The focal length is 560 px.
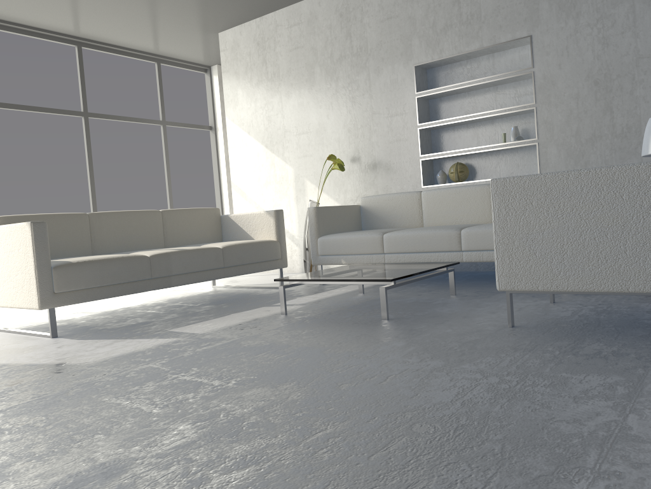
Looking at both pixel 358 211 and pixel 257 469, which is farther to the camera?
pixel 358 211

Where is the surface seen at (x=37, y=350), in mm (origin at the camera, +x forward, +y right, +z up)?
(2547, -1302, -478)

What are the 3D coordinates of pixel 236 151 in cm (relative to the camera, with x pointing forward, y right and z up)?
(583, -92, 96)

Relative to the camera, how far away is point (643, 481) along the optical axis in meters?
0.96

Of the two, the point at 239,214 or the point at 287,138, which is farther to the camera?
the point at 287,138

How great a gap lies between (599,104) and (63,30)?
4.80m

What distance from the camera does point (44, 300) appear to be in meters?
2.80

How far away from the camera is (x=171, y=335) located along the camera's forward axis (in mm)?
2666

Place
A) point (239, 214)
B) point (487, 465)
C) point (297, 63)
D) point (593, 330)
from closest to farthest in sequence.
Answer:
point (487, 465) → point (593, 330) → point (239, 214) → point (297, 63)

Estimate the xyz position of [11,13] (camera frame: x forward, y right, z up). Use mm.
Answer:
(4929, -2743, 2020)

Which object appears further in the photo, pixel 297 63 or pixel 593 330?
pixel 297 63

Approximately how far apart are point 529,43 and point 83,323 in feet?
11.9

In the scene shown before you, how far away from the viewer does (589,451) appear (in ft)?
3.57

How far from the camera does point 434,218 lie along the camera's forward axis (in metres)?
4.28

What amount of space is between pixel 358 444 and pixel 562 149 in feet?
10.9

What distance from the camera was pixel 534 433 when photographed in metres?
1.20

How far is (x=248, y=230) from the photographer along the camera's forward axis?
438 cm

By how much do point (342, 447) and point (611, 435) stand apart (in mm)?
553

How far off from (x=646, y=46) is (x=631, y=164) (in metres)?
2.19

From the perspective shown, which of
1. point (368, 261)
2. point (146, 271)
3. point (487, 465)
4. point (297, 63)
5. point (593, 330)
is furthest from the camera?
point (297, 63)

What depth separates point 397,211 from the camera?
4.47m

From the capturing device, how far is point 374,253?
12.9ft

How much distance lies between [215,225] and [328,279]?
192 cm
